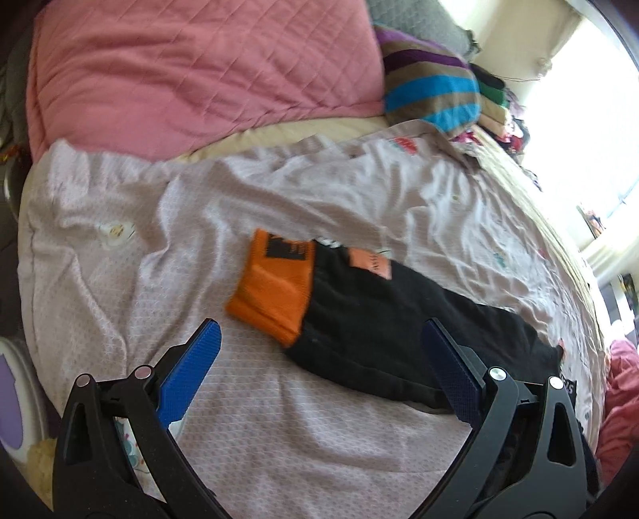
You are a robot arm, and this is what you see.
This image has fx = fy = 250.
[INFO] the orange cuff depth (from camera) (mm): 165
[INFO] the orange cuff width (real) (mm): 51
